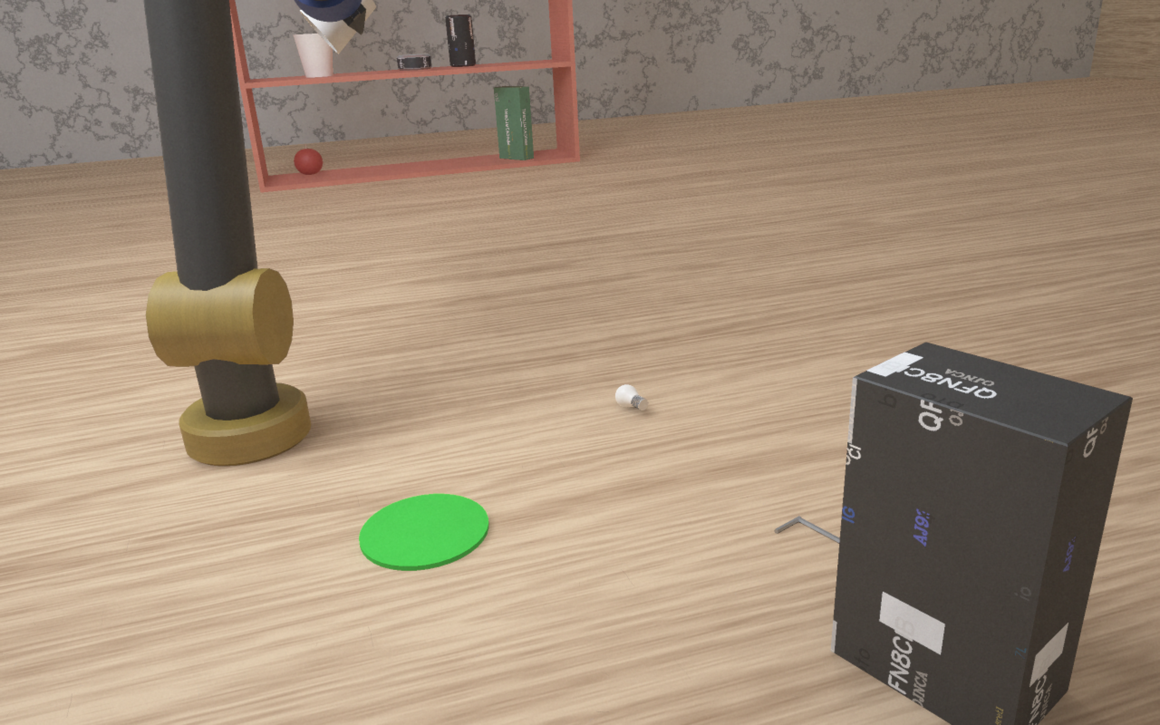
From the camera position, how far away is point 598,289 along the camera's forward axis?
45.28 inches

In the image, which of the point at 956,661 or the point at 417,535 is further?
the point at 417,535

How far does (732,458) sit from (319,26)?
0.745 meters

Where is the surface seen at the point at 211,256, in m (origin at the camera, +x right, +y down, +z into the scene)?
(-0.305, -0.088, 0.692)

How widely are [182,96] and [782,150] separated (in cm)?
177.3

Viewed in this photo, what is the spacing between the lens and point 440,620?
526 millimetres

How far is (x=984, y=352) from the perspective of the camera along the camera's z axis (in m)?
0.878

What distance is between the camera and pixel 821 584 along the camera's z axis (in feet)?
1.770

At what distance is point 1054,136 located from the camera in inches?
86.01

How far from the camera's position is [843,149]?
2.164 metres

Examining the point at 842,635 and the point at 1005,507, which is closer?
the point at 1005,507

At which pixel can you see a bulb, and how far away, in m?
(630,398), 0.783 m

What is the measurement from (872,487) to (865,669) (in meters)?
0.115

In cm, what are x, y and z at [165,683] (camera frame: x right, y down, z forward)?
(-24.1, 18.7, 48.6)

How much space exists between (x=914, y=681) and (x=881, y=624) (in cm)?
3.2

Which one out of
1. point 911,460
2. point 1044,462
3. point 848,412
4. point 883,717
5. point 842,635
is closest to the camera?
point 1044,462

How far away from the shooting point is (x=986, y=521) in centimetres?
38.2

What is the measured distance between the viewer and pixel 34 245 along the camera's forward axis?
158.6 centimetres
